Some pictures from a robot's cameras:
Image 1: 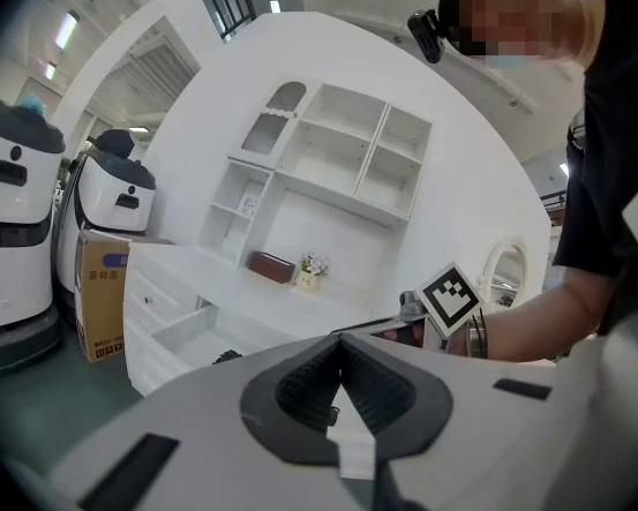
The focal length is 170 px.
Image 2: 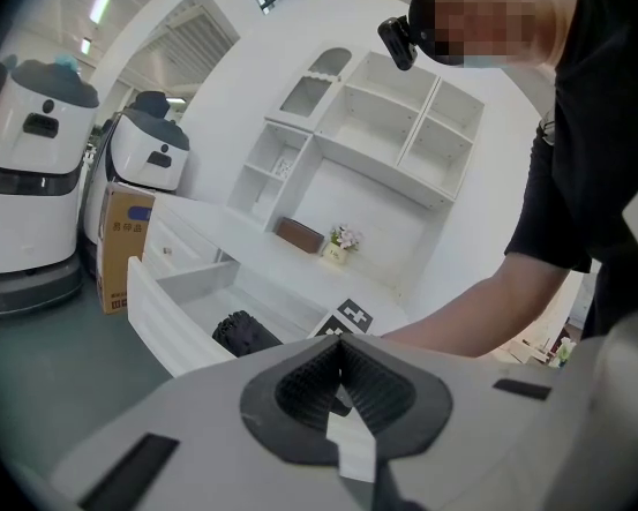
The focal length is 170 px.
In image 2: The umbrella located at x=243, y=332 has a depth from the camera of 0.289 metres.
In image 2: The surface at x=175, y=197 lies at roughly 0.575 metres from the camera.
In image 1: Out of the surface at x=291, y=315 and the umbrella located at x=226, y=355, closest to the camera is the umbrella located at x=226, y=355.
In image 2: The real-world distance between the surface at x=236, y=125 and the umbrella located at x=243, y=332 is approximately 1.448 metres.
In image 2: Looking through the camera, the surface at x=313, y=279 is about 0.525 metres away.
